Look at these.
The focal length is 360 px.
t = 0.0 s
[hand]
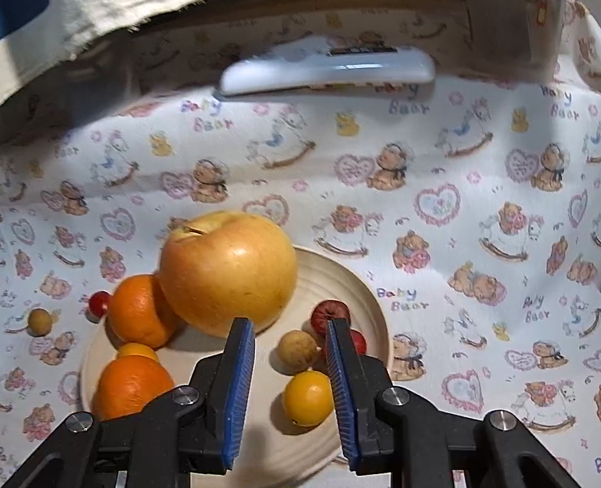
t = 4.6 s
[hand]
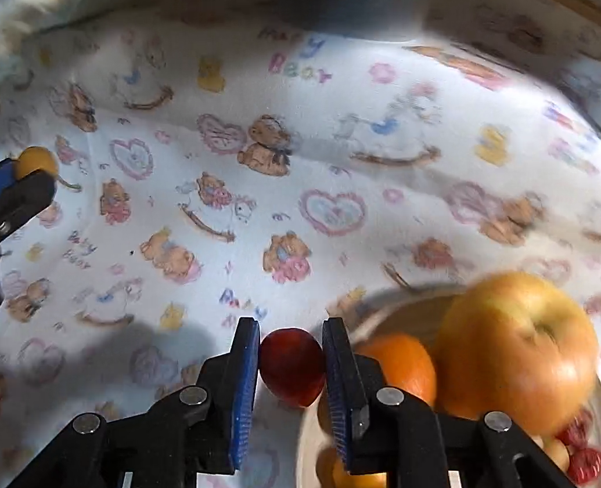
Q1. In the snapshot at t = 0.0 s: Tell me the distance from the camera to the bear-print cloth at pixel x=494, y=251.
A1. Its depth is about 243 millimeters.

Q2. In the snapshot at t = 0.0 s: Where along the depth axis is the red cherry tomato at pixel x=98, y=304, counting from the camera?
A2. I'd say 251 millimeters.

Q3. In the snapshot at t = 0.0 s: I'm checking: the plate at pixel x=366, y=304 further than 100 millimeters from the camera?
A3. Yes

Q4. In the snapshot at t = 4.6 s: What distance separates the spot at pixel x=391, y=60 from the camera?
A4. The depth is 129 millimeters.

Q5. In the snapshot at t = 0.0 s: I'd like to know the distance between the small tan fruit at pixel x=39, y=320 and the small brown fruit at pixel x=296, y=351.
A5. Looks like 222 millimeters.

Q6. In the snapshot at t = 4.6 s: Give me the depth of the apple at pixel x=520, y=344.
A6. Approximately 114 millimeters.

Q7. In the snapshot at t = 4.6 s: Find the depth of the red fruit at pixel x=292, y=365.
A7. I'd say 117 millimeters.

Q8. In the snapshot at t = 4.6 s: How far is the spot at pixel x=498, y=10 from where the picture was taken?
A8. Maybe 174 millimeters.

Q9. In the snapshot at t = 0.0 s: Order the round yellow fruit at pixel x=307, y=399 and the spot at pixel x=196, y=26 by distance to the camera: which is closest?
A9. the round yellow fruit at pixel x=307, y=399

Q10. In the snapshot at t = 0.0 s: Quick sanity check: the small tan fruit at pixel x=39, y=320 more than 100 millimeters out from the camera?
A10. Yes

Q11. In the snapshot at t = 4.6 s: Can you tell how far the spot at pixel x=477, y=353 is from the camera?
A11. Roughly 124 millimeters.

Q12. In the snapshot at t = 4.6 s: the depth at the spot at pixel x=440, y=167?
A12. Close to 149 millimeters.

